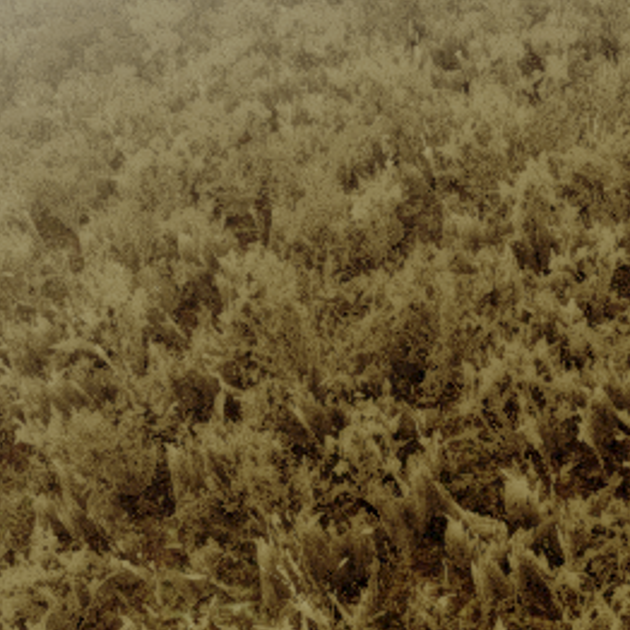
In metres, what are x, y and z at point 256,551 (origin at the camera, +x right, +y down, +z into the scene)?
(-0.24, 0.93, 3.35)

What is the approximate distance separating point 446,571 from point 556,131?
3198mm

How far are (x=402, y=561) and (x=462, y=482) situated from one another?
452 mm

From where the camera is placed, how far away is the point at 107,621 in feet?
11.5

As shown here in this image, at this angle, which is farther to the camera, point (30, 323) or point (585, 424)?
point (30, 323)

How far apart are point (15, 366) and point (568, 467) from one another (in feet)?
9.92

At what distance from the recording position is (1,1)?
460 inches

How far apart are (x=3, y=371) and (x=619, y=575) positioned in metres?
3.53

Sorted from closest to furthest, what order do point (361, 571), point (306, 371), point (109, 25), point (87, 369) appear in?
point (361, 571) → point (306, 371) → point (87, 369) → point (109, 25)

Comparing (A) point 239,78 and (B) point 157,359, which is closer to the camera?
(B) point 157,359

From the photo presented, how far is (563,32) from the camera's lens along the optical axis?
6085 mm

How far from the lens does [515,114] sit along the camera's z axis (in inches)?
182

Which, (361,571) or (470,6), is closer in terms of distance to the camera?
(361,571)

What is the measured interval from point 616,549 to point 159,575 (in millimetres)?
1871

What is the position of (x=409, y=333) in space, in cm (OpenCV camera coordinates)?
(47, 6, 387)

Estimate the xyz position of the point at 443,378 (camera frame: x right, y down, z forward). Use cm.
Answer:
(66, 30, 405)

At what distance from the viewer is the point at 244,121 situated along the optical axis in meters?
5.93

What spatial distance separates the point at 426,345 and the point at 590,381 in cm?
81

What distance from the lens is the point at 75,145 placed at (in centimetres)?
669

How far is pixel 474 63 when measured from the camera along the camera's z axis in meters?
6.11

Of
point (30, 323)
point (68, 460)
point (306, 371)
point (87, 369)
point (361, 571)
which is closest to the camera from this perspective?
point (361, 571)

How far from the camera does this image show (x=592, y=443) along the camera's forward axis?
3.29m

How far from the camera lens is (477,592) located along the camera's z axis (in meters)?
2.97
